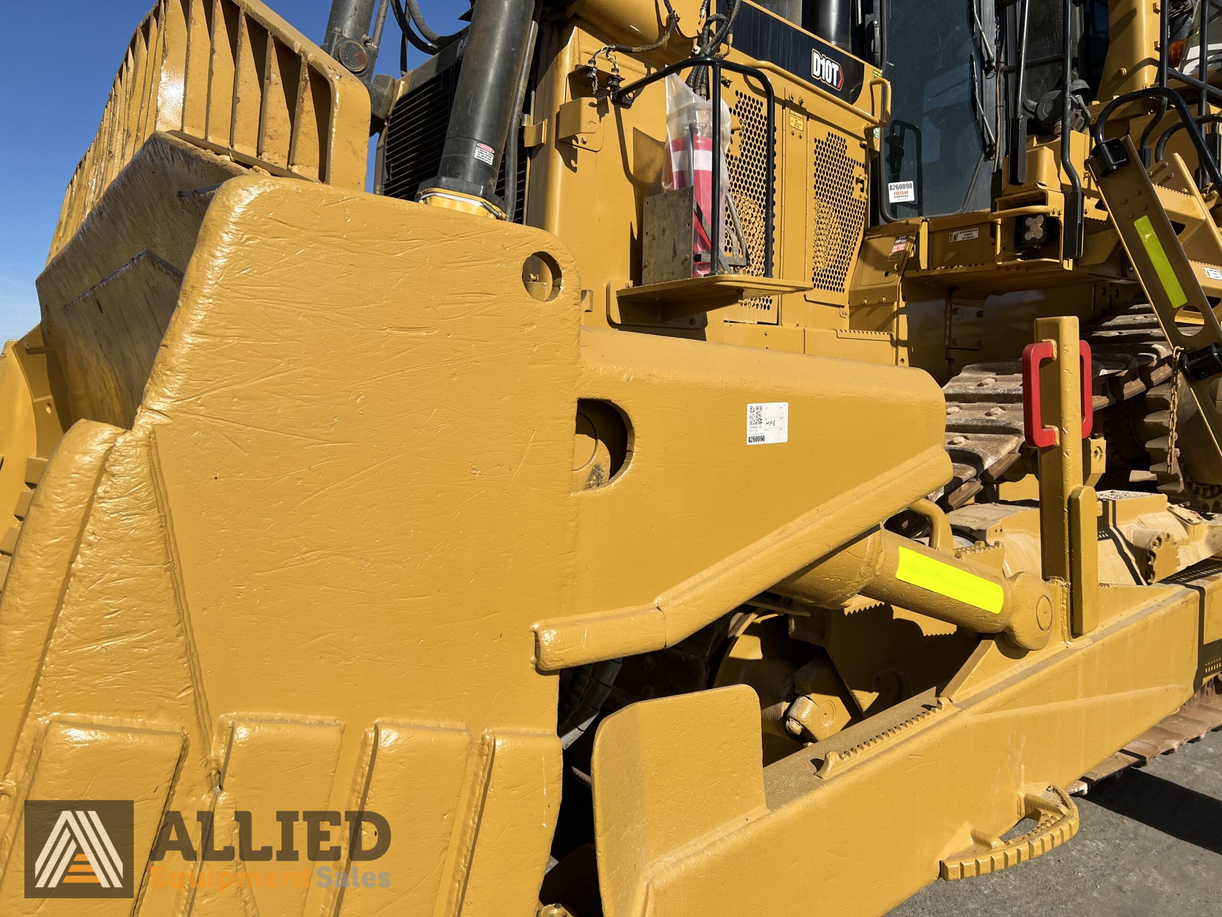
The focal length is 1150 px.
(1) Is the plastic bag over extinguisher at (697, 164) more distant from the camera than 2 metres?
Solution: yes
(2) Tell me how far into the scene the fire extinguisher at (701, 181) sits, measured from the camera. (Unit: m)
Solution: About 3.556 metres.
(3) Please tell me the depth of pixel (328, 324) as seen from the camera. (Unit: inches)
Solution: The camera is 73.6 inches from pixel (328, 324).
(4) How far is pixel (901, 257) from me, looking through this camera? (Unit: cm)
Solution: Roughly 458.9 centimetres.
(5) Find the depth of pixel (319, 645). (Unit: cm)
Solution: The depth is 187.2 centimetres.
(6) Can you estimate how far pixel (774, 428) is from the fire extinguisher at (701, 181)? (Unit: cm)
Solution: Best guess: 150.3 centimetres.
